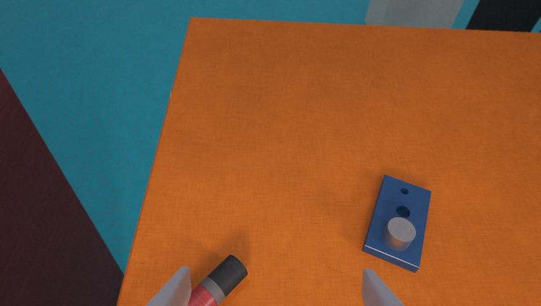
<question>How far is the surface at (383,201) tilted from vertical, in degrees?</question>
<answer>90</answer>
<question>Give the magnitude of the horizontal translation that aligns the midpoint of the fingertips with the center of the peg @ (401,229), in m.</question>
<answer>0.12</answer>
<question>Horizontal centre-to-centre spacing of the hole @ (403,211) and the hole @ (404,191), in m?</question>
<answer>0.02</answer>
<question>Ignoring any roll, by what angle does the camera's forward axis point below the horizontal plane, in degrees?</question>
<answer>48</answer>
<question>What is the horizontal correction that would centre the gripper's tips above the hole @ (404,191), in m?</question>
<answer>0.16</answer>
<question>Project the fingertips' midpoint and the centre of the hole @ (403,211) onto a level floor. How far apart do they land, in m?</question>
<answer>0.14</answer>
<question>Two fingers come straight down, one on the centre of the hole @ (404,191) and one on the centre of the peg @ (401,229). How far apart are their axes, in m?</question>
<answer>0.05</answer>
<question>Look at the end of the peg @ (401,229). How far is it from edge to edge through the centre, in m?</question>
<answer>0.02</answer>
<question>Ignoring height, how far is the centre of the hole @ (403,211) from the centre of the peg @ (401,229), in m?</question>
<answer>0.03</answer>
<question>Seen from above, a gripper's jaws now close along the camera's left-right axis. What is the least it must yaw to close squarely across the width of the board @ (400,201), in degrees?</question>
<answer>20</answer>
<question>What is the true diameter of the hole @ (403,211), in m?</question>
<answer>0.01</answer>
